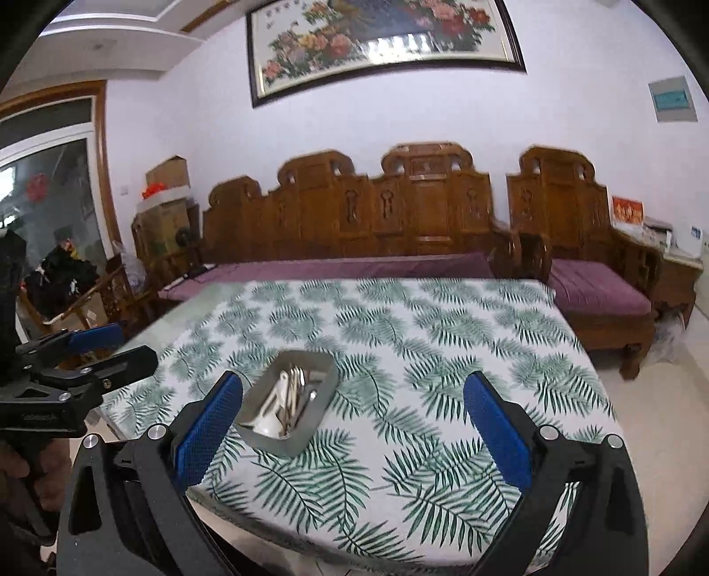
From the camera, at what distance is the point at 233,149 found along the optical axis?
1712mm

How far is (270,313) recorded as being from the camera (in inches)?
32.12

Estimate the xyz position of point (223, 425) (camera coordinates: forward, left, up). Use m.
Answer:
(0.094, 0.053, -0.052)

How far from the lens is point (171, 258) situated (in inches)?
67.93

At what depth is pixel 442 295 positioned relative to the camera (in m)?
0.778

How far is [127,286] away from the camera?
1.128 metres

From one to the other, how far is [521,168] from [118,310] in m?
2.452

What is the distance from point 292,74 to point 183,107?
1188 mm

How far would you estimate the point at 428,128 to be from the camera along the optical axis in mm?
1299

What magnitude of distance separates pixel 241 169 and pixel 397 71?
1.299m

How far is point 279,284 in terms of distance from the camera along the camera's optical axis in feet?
3.410

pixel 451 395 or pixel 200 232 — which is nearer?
pixel 451 395

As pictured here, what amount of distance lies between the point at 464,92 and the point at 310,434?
5.662ft

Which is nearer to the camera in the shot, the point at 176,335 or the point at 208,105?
the point at 176,335

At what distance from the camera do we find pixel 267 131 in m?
1.578

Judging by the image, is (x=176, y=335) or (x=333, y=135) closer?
(x=176, y=335)

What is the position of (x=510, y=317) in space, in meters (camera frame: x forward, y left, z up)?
(0.617, -0.403, -0.049)
